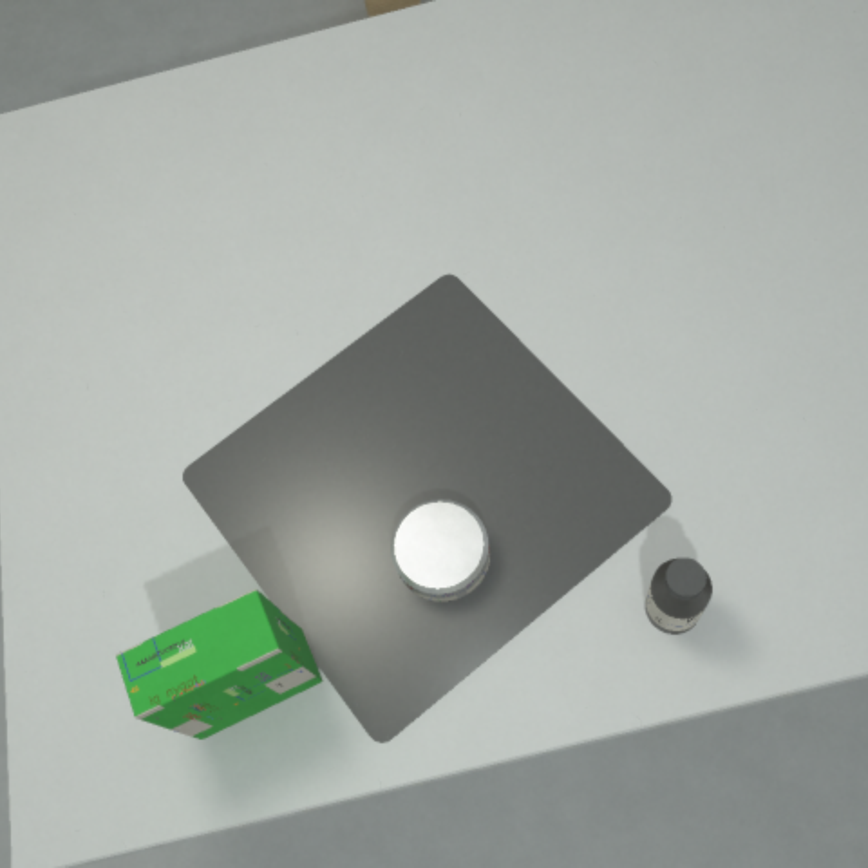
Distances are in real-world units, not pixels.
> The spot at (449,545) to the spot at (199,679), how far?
9.5 inches
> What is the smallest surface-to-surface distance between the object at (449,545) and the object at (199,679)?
3.8 inches
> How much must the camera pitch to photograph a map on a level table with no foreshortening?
24 degrees
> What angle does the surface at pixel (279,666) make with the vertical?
0 degrees
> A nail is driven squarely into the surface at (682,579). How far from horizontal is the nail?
90 degrees
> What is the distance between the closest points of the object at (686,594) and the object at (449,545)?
5.4 inches
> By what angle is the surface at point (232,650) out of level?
0 degrees
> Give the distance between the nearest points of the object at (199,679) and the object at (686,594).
11.1 inches
